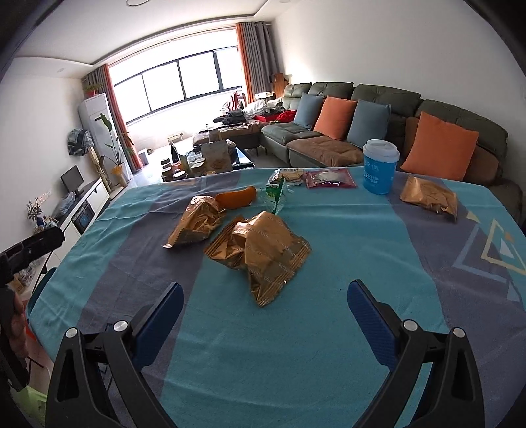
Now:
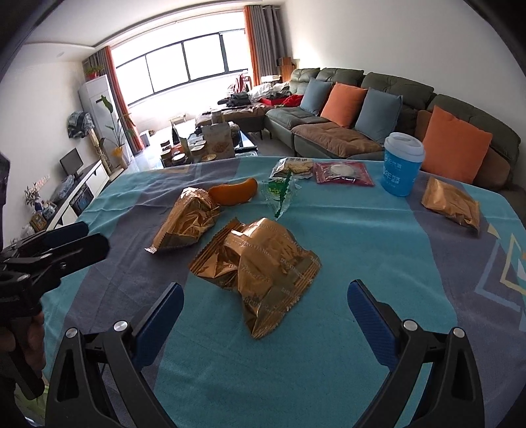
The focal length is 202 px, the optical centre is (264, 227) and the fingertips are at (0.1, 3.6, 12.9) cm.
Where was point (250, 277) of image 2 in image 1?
[254, 253]
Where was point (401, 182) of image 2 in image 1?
[379, 182]
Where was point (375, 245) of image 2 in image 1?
[357, 232]
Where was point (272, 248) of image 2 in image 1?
[270, 233]
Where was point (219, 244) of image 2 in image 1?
[228, 234]
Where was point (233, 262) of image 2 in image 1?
[240, 246]
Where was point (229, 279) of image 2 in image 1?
[237, 259]
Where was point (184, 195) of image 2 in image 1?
[194, 201]
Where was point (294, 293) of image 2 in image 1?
[289, 269]
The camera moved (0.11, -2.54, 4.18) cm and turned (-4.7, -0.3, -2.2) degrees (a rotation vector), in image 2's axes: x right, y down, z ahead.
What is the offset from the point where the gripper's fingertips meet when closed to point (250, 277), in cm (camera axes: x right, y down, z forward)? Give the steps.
In image 1: (254, 253)
Lens distortion: small
With the camera's turn undone = (254, 253) rotated by (4.7, 0.3, 2.2) degrees = (254, 236)
Disparity in y = 236 - 277 = -41 px
Pixels from centre = 236 - 227 = 9 px
Depth = (focal length · move down - pixels from centre · move ahead) / disparity = (202 · (-2.54) - 9 · 4.18) / (-41) = (-513.08 - 37.62) / (-41) = -550.7 / (-41) = 13.4 cm
Right of the camera = (x - centre x) · depth / focal length = (250 - 264) · 13.4 / 202 = -0.9 cm
Down from the camera = (y - centre y) · depth / focal length = (277 - 227) · 13.4 / 202 = 3.3 cm
From the fingertips = (right, down, depth) - fingertips = (-0.9, 3.3, 13.4) - (0.1, 3.6, 12.9) = (-1.0, -0.3, 0.5) cm
Between the fingers? maybe
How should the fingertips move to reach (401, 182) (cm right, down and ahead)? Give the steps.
In image 1: (379, 182)
Lens distortion: too large to triangulate
Depth by eye ≈ 21.1 cm
Right of the camera ≈ 17.5 cm
Down from the camera ≈ -5.8 cm
From the fingertips = (right, down, depth) - fingertips = (17.5, -5.8, 21.1) - (0.1, 3.6, 12.9) = (17.4, -9.4, 8.2) cm
Between the fingers? no
